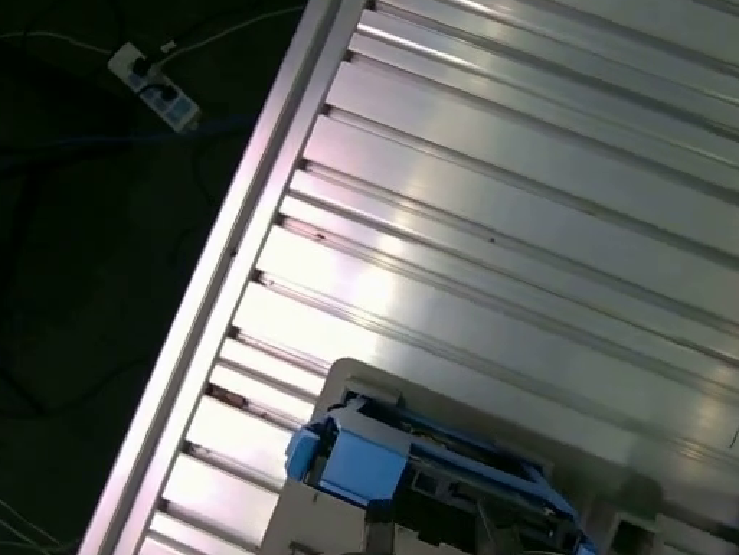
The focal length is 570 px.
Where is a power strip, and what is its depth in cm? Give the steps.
Position in the image: (179, 110)
Endpoints: (117, 53), (194, 126)
Apparent size = √((194 − 117)² + (126 − 53)²) = 106 px
True size ≈ 24.2 cm
Distance from the camera = focal length × true size ÷ apparent size = 570 × 24.2 ÷ 106 = 130.1 cm
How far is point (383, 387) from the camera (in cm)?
35.9
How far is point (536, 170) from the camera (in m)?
0.372
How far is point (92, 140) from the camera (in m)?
1.229
